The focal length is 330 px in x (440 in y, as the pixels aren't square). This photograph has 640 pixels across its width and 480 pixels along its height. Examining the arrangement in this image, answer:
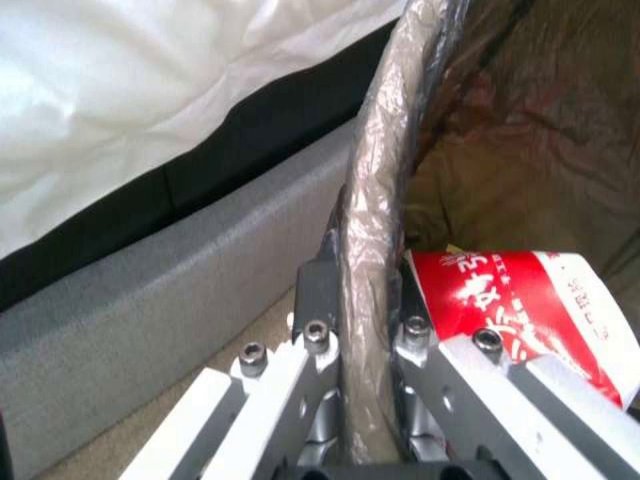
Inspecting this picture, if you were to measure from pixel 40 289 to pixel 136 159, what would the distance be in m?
0.15

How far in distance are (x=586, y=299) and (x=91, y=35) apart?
293mm

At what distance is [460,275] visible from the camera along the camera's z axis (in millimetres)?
169

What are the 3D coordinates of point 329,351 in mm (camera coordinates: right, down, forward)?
(3, 24, 95)

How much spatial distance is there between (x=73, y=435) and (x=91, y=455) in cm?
3.6

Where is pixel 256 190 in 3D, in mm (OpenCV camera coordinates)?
(-84, -53, 435)

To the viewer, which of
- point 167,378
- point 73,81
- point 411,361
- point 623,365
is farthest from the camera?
point 167,378

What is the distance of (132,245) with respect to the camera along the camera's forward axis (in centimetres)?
35.8

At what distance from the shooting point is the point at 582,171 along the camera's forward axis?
19.9 centimetres

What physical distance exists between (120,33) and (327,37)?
0.732ft

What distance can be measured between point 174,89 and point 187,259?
0.529ft

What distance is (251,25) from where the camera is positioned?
274mm

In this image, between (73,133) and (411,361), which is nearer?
(411,361)

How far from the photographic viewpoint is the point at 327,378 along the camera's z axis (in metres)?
0.09

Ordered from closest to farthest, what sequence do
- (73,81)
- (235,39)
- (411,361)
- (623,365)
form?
(411,361) → (623,365) → (73,81) → (235,39)

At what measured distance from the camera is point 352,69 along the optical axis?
0.49m

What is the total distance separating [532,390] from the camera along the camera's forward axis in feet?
0.27

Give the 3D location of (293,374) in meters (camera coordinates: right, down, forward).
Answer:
(-0.007, 0.025, 0.083)

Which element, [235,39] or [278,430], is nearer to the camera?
[278,430]

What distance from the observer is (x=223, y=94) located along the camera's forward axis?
30.2cm

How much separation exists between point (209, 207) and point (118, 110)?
0.18 m

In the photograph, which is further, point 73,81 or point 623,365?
point 73,81

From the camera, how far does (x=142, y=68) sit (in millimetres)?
222
